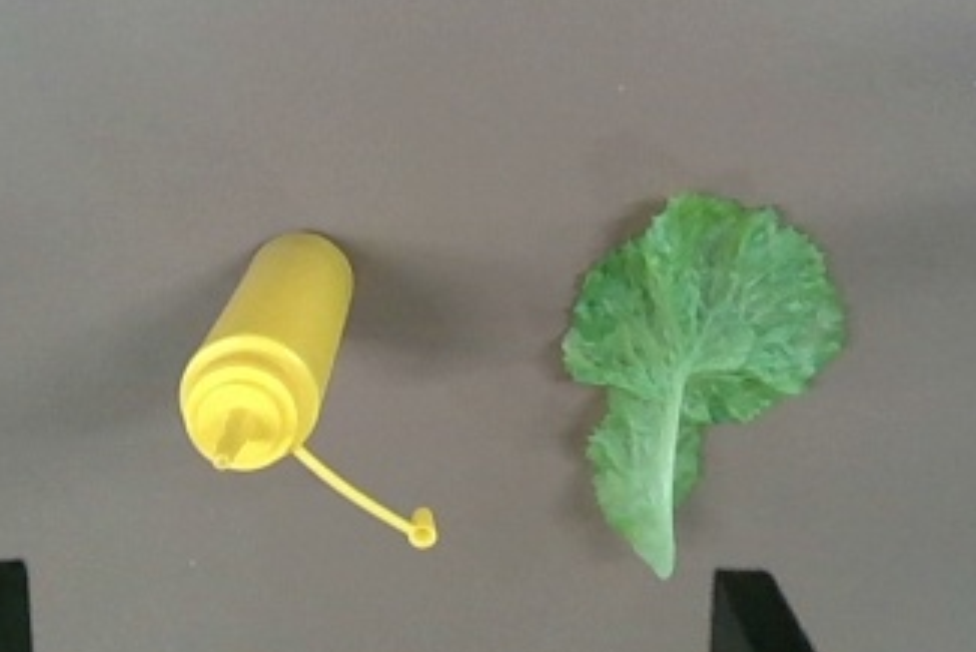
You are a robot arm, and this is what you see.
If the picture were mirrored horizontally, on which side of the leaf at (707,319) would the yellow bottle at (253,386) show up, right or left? Right.
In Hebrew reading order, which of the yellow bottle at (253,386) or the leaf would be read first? The leaf.
